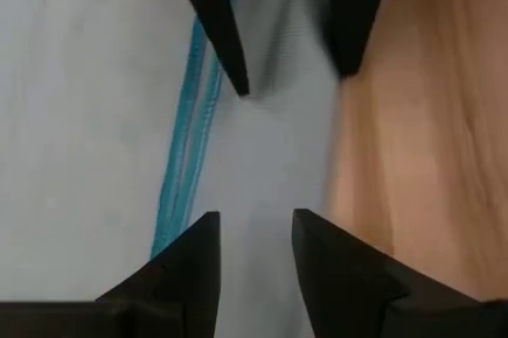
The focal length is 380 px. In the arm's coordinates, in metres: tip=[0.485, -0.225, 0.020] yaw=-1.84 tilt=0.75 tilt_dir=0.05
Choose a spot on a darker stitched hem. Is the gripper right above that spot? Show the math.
Darker stitched hem: pixel (181, 147)
Spot straight below the gripper: (266, 237)
Offset right in the picture ≈ -0.032 m
Offset up in the picture ≈ 0.037 m
Picture right, in the arm's axes = (cos(yaw), sin(yaw)) = (cos(-1.84), sin(-1.84)) = (-0.266, -0.964)
Picture up, in the arm's axes = (-sin(yaw), cos(yaw)) = (0.964, -0.266)
Move = offset right × picture right + offset up × picture up = -0.032 × (-0.266, -0.964) + 0.037 × (0.964, -0.266) = (0.044, 0.021) m
Target = tip + move = (0.485, -0.225) + (0.044, 0.021) = (0.529, -0.204) m
Distance to move = √(0.044² + 0.021²) = 0.049 m
Lined up (within 0.02 m)? 0.049 ≥ 0.02, so no
